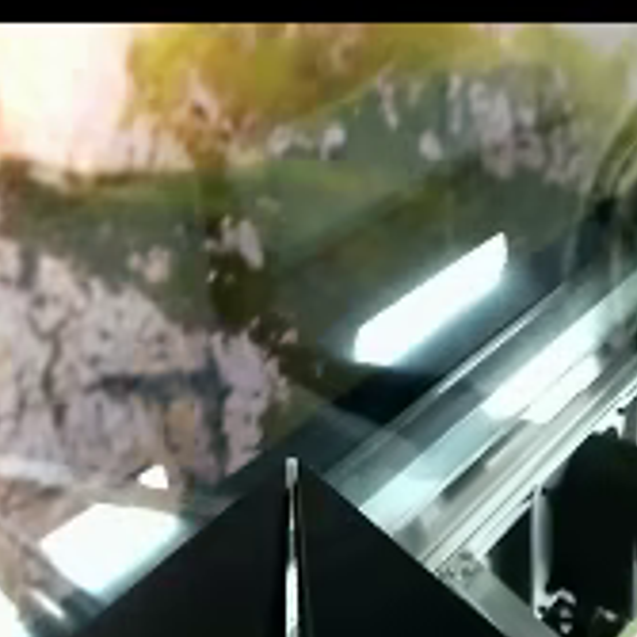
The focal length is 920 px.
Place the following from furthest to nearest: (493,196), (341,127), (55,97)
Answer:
(493,196) > (341,127) > (55,97)

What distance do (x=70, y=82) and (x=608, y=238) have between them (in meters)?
0.537

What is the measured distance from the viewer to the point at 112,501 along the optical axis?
0.422 metres

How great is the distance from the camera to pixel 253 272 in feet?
1.482

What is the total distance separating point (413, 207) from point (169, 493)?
0.220 metres

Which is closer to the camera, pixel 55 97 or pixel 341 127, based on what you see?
pixel 55 97

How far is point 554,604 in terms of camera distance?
2.616 feet

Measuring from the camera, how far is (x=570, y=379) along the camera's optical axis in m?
0.765

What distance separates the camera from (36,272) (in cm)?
35.6

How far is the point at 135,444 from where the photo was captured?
1.390ft

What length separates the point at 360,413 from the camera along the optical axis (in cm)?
56.1

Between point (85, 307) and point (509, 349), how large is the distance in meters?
0.383

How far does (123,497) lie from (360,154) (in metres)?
0.214

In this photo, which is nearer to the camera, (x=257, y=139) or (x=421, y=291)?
(x=257, y=139)

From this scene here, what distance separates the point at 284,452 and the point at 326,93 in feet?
0.643

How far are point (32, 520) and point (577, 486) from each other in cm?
48.3

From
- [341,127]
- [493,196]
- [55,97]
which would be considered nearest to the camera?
[55,97]

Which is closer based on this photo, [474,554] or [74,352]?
[74,352]

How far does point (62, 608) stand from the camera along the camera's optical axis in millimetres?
415

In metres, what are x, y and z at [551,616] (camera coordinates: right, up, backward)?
(0.206, -0.263, -0.805)

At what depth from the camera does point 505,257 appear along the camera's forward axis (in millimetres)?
647

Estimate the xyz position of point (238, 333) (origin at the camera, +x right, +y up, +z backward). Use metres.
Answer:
(-0.040, -0.008, -0.456)

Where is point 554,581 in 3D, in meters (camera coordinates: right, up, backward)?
(0.203, -0.226, -0.783)
